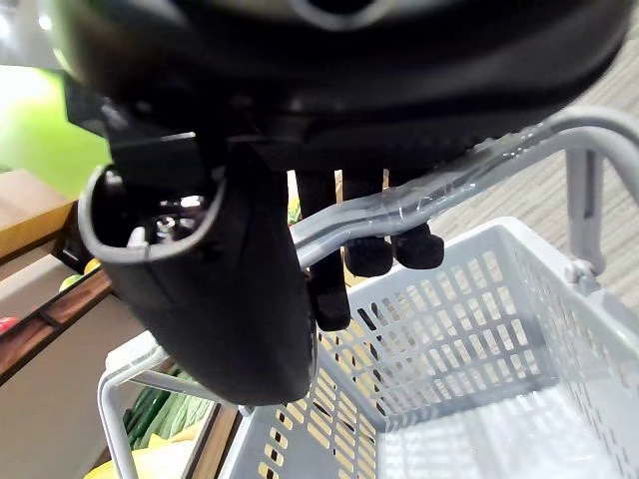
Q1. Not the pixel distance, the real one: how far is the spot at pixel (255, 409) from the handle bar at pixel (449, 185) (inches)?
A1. Approximately 9.2 inches.

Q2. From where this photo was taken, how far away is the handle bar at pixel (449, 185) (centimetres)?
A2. Approximately 7.9 centimetres.

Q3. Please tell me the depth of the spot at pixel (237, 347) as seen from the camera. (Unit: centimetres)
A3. Approximately 7.2 centimetres.

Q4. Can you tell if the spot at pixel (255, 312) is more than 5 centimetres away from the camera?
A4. Yes.

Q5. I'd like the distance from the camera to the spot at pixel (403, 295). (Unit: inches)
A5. Approximately 11.9 inches.

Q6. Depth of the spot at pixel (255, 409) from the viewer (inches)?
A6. Approximately 9.3 inches.

